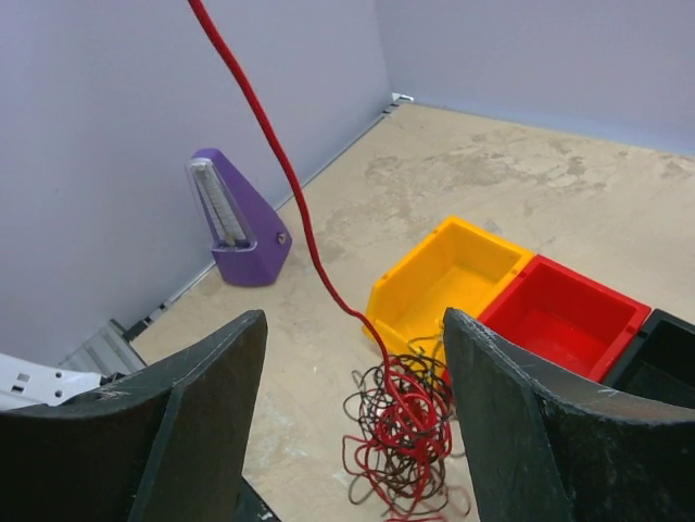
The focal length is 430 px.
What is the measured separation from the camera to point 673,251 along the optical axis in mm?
514

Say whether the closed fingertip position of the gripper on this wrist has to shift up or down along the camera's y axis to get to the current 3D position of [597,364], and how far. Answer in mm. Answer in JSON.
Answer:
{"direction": "down", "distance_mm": 68}

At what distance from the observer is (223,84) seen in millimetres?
676

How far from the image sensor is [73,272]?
61.7cm

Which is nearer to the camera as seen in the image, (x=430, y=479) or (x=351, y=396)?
(x=430, y=479)

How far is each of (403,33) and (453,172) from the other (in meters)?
0.333

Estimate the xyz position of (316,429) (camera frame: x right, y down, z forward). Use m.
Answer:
(-0.045, 0.184, 0.486)

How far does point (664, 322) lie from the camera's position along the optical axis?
38.3 cm

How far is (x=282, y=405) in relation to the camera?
51.8cm

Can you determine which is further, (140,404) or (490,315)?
(490,315)

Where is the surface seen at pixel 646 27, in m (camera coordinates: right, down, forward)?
(0.393, -0.324, 0.571)

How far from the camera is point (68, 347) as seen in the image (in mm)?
653

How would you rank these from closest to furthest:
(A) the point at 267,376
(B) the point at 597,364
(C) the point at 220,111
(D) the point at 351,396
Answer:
(B) the point at 597,364 → (D) the point at 351,396 → (A) the point at 267,376 → (C) the point at 220,111

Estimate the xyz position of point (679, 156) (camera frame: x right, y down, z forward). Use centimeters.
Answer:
(46.8, -16.1, 61.1)

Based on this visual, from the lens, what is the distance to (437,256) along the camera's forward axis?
0.544 meters

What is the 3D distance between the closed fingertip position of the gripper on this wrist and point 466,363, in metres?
0.046

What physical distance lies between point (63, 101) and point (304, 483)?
0.547 m

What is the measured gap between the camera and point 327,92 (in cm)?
83.6

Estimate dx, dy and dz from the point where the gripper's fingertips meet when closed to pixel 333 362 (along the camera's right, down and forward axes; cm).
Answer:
(-2.7, 10.2, 38.9)

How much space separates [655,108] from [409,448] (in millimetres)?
608

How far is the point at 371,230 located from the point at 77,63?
1.472 feet

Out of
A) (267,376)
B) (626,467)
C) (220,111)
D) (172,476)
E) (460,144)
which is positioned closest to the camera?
(626,467)

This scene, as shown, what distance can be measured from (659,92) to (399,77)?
49.4 cm

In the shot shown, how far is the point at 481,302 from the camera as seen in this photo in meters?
0.448

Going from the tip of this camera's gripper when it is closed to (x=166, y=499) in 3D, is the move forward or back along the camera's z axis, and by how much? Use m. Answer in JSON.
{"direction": "back", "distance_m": 0.076}

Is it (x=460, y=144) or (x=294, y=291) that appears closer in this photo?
(x=294, y=291)

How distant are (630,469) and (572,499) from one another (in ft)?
0.053
